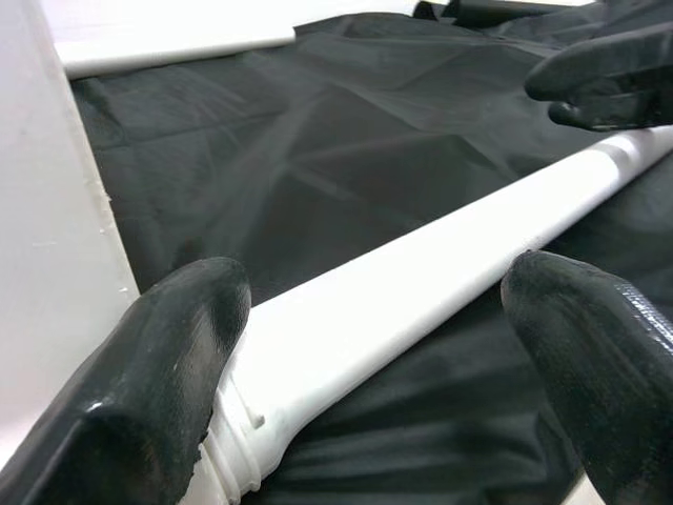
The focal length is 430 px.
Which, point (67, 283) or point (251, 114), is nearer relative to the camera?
point (67, 283)

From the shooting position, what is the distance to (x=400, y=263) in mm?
137

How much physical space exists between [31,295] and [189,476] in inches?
1.63

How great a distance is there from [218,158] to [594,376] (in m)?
0.263

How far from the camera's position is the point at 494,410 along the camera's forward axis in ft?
0.452

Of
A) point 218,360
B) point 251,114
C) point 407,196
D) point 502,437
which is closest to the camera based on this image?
point 218,360

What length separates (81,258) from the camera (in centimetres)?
7.7

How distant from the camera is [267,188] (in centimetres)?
24.9

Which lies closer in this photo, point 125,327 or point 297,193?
point 125,327

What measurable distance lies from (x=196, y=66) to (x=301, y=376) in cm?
45.0

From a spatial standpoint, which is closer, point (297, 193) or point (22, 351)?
point (22, 351)

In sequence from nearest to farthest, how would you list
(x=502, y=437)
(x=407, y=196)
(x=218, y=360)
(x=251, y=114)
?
(x=218, y=360) → (x=502, y=437) → (x=407, y=196) → (x=251, y=114)

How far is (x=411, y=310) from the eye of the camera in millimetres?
129

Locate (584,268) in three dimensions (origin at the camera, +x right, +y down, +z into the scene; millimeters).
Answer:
(45, 3, 79)

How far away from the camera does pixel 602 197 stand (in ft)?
0.663

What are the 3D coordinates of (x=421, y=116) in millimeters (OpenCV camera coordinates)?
(63, -107, 340)

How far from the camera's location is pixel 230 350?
0.089 m

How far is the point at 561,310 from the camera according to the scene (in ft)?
0.254

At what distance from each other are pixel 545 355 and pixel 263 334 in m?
0.063

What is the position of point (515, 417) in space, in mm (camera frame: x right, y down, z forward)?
(56, 53, 137)

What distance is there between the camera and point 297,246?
0.201 m

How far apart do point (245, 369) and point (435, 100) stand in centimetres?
33.6

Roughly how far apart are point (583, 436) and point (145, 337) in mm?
73
